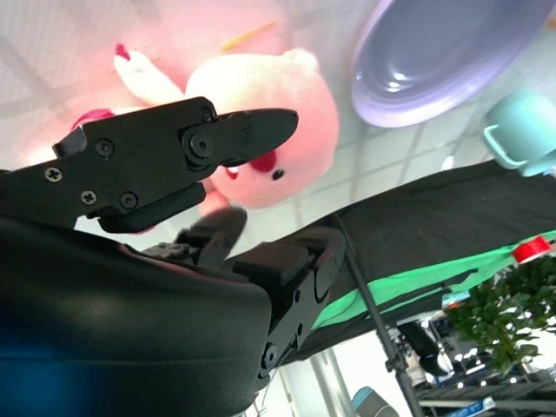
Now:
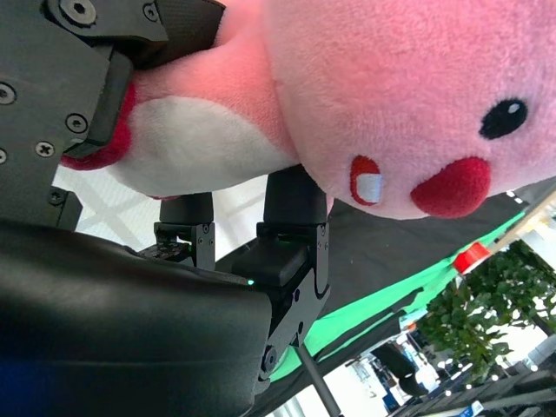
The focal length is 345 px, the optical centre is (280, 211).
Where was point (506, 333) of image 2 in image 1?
[537, 336]
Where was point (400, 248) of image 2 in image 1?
[465, 229]
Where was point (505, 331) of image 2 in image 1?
[536, 335]
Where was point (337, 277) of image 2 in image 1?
[405, 245]
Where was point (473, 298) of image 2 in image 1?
[509, 296]
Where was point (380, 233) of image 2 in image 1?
[449, 213]
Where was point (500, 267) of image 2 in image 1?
[546, 271]
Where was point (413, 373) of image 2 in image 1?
[436, 355]
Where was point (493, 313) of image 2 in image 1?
[528, 315]
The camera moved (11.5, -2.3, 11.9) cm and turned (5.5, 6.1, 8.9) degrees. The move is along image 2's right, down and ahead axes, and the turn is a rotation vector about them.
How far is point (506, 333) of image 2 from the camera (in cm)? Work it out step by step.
Same point in image 1: (537, 336)
Lens distortion: small
Without the rotation = (537, 336) rotated by (-5.5, -6.1, -8.9) degrees = (509, 326)
Disparity in y = 326 - 333 = -7 px, too small to triangulate
Estimated depth ≈ 331.2 cm
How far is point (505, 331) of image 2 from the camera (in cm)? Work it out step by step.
Same point in image 1: (536, 335)
Lens distortion: small
Without the rotation = (536, 335) rotated by (-5.5, -6.1, -8.9) degrees = (508, 326)
Disparity in y = 326 - 331 = -5 px, too small to triangulate
Estimated depth ≈ 335.0 cm
